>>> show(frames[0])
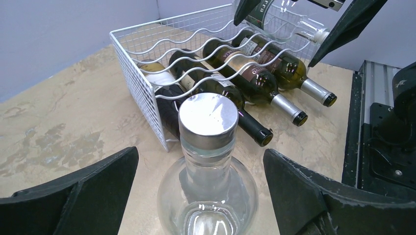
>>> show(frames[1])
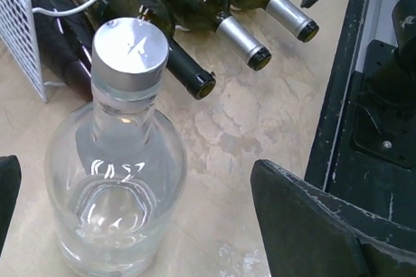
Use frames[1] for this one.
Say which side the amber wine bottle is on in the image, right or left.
left

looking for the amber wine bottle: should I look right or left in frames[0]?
right

